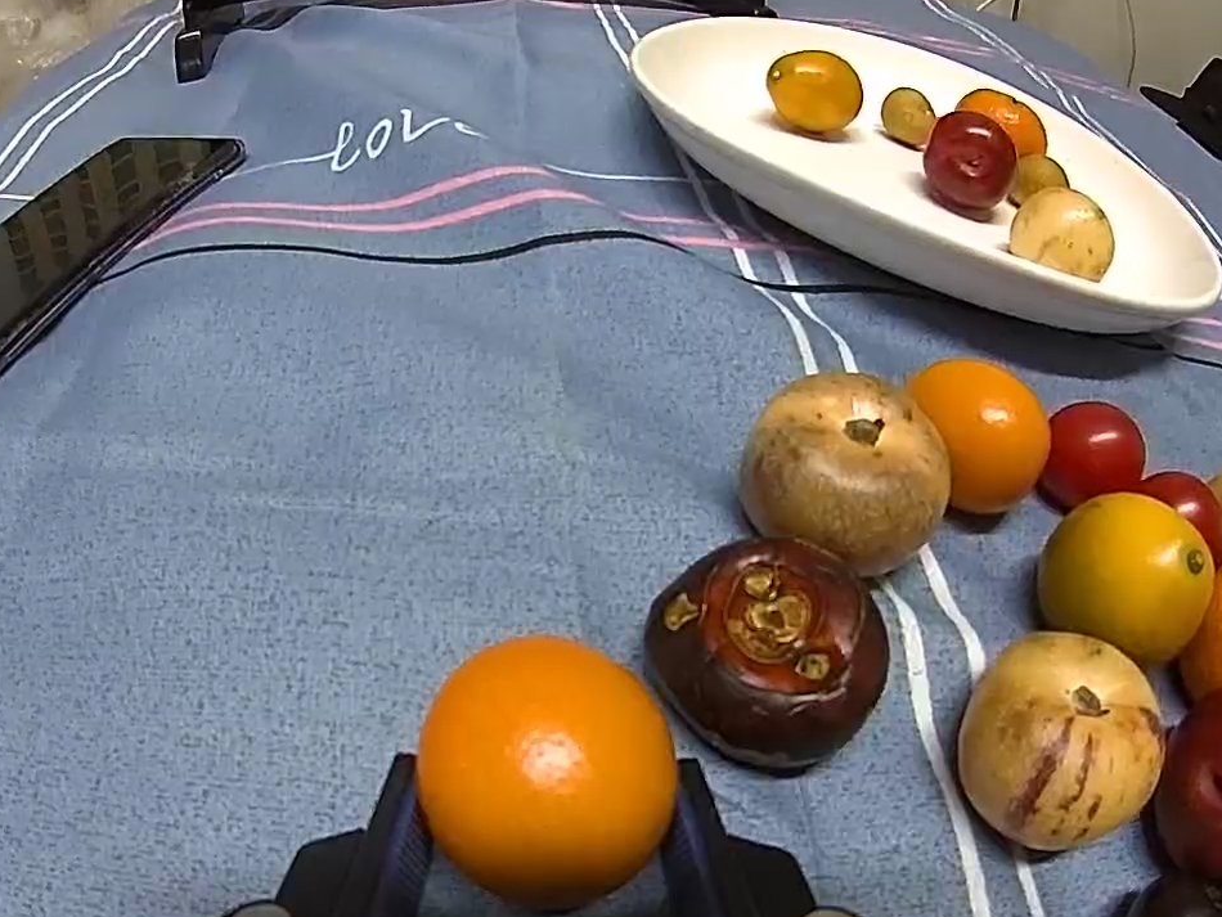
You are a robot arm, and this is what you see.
If something struck the black smartphone on its right as seen in the photo, would the black smartphone move toward the middle or the edge of the frame?
1. the middle 2. the edge

2

If the black smartphone tows the dark brown-purple mangosteen behind it, which way is the pair heading in the image, right or left?
1. right 2. left

2

If the photo is cropped starting at the upper edge, would the dark brown-purple mangosteen be removed before the black smartphone?
1. no 2. yes

1

From the camera's view, is the claim 'the dark brown-purple mangosteen is not left of the small round orange citrus fruit at (547, 769)' mistaken?
1. yes 2. no

2

If a horizontal line swept up the image from its bottom edge, which would it touch first, the black smartphone or the dark brown-purple mangosteen?
1. the dark brown-purple mangosteen 2. the black smartphone

1

